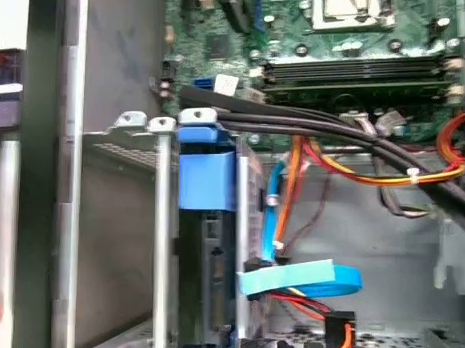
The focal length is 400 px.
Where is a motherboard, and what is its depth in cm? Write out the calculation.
Pixel: (342, 36)
Opposite edges: (166, 50), (461, 50)
Size in pixels = 461 - 166 = 295 px
True size: about 24.2 cm
Depth = focal length * true size / size in pixels = 400 * 24.2 / 295 = 32.8 cm
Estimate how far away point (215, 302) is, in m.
0.186
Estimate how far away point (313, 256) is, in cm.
32.9
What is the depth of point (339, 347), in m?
0.183
